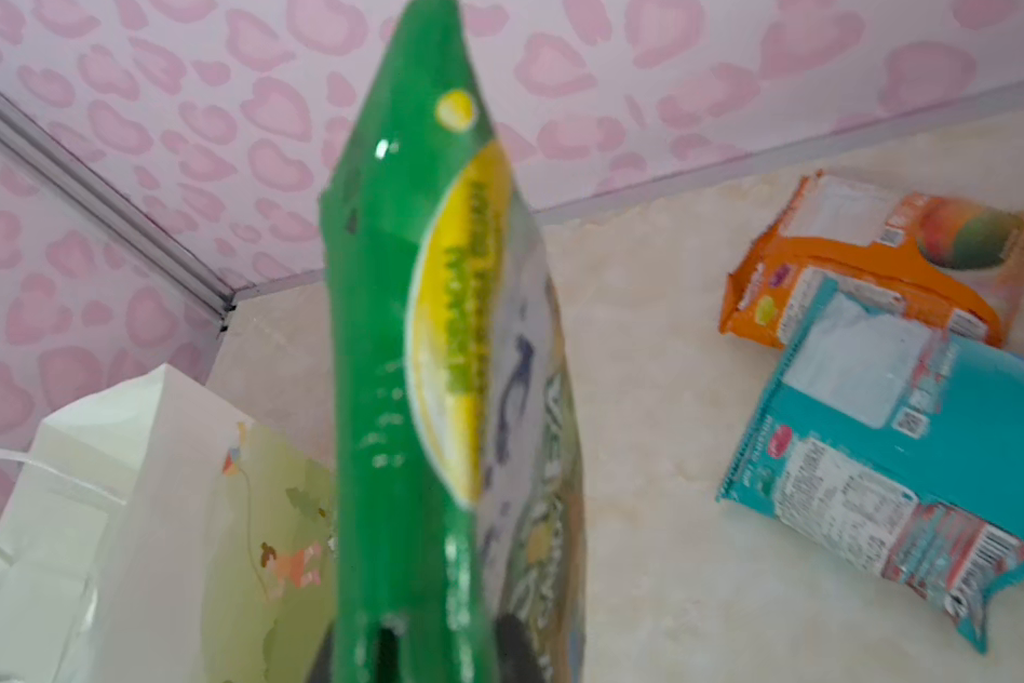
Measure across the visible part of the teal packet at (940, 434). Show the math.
True span ~ 12.2 cm
Edges: (861, 569), (992, 347)
Span in the image = sqrt((992 - 861)**2 + (569 - 347)**2) = 258 px
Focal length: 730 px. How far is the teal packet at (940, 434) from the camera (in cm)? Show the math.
Depth = focal length * true span / span in the image = 730 * 12.2 / 258 = 34.5 cm
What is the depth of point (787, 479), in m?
0.395
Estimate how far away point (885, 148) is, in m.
0.509
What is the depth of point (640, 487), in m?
0.473
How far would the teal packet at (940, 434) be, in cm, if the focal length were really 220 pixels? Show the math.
Depth = focal length * true span / span in the image = 220 * 12.2 / 258 = 10.4 cm
